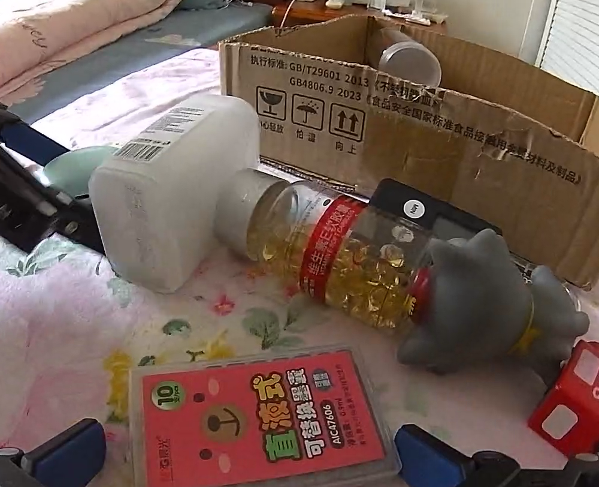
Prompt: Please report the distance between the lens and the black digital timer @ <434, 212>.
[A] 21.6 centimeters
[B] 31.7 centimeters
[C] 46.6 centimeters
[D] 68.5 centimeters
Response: A

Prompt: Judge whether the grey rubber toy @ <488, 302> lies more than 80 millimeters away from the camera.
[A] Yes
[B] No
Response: A

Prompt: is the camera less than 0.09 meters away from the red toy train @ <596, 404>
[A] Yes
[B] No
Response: B

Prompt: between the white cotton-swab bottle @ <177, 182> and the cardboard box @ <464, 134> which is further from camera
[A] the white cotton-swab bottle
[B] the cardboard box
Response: B

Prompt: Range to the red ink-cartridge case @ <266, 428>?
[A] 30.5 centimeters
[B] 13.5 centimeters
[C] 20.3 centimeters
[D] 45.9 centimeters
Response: B

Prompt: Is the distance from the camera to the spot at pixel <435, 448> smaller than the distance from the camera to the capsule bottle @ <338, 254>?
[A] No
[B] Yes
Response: B

